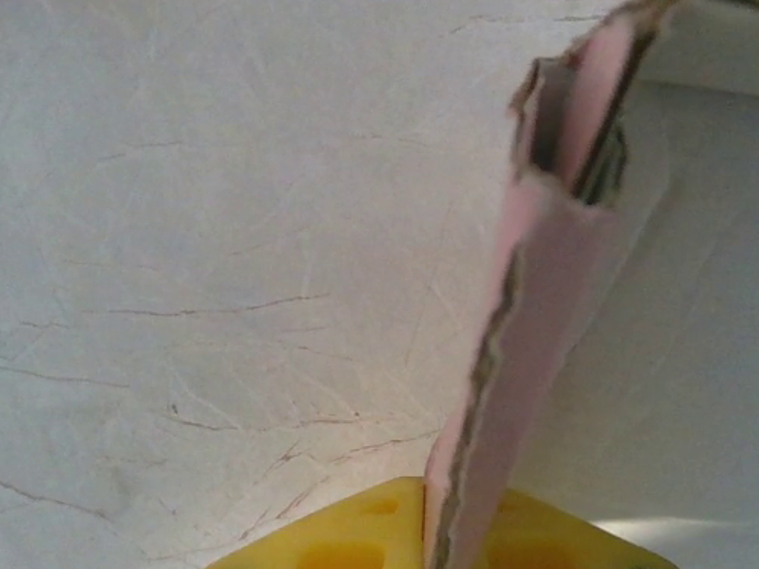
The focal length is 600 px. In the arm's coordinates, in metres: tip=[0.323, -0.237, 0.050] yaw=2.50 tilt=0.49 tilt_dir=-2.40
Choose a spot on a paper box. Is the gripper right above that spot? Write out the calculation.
Paper box: pixel (730, 418)
Spot straight below the gripper: (416, 458)
Error right in the picture ≈ 0.067 m
Error up in the picture ≈ 0.007 m
Picture right, in the arm's axes = (cos(yaw), sin(yaw)) = (cos(2.50), sin(2.50)) = (-0.801, 0.598)
Picture up, in the arm's axes = (-sin(yaw), cos(yaw)) = (-0.598, -0.801)
Move = error right × picture right + error up × picture up = 0.067 × (-0.801, 0.598) + 0.007 × (-0.598, -0.801) = (-0.058, 0.034) m
New position = tip + move = (0.323, -0.237) + (-0.058, 0.034) = (0.265, -0.203) m
Distance to move = √((-0.058)² + 0.034²) = 0.067 m
Lined up (within 0.02 m)? 0.067 ≥ 0.02, so no
